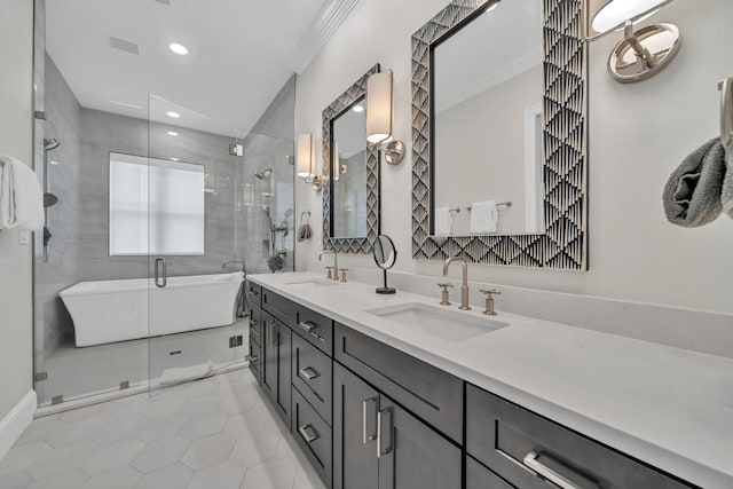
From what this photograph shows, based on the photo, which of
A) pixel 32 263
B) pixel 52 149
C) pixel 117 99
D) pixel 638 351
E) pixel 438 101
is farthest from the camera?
pixel 117 99

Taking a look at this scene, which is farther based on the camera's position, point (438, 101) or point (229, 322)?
point (229, 322)

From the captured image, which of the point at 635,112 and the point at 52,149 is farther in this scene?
the point at 52,149

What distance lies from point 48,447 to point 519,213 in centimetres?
268

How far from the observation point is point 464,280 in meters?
1.15

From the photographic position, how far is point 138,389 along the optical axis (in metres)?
2.21

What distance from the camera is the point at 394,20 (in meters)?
1.67

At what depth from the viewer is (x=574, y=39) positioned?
3.04 ft

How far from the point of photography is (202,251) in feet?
9.96

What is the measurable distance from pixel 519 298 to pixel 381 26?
1763 mm

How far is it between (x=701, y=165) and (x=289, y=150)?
3017 millimetres

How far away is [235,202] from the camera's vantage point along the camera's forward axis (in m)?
3.08

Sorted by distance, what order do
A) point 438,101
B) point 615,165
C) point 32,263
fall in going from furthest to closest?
point 32,263, point 438,101, point 615,165

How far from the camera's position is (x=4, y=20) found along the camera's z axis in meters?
1.63

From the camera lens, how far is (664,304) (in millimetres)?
762

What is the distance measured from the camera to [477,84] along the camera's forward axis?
1264mm

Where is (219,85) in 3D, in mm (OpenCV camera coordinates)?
(-1613, -1745, 3152)

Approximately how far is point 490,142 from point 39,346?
10.3 feet

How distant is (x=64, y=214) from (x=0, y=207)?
2097 mm

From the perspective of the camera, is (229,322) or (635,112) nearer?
(635,112)

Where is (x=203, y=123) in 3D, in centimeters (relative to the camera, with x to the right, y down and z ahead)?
(-157, -117, 276)

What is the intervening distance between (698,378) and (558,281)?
1.47 ft

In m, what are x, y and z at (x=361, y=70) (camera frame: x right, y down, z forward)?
(-0.04, -1.19, 1.97)
